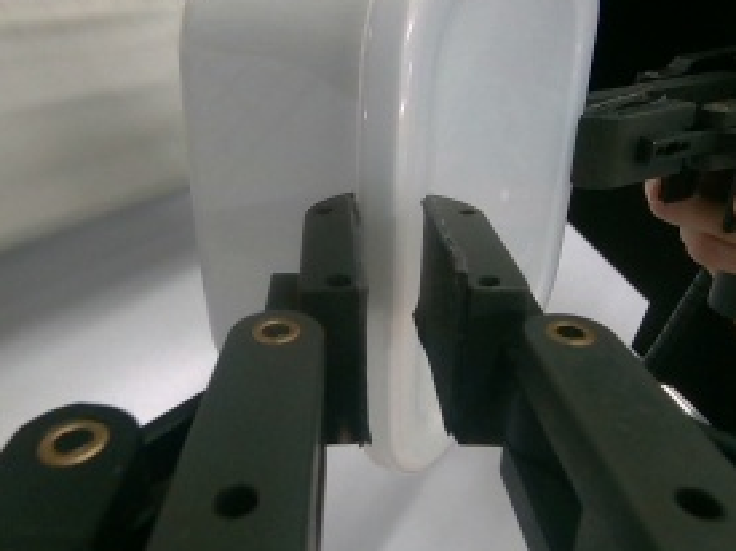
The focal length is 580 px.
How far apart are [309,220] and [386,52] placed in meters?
0.04

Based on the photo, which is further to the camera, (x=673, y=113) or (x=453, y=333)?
(x=673, y=113)

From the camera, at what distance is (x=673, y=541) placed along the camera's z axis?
0.05 m

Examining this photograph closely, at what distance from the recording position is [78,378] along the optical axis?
9.85 inches

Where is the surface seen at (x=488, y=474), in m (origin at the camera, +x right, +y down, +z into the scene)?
(0.070, 0.117, 0.345)

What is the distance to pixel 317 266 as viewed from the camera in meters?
0.09

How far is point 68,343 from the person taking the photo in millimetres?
256

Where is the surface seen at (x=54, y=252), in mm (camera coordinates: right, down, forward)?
(-152, -11, 276)

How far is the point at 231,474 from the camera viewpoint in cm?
5.4

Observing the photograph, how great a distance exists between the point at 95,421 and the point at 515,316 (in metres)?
0.06

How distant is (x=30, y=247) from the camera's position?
10.69 inches

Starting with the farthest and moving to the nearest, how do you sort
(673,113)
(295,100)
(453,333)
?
1. (673,113)
2. (295,100)
3. (453,333)

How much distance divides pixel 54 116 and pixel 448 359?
11.59 inches

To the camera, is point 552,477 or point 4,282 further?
point 4,282

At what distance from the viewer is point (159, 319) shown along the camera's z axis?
0.29 m

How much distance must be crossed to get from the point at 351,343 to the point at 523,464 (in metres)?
0.03

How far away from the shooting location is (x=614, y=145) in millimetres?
177

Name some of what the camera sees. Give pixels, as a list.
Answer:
- white container [453, 100]
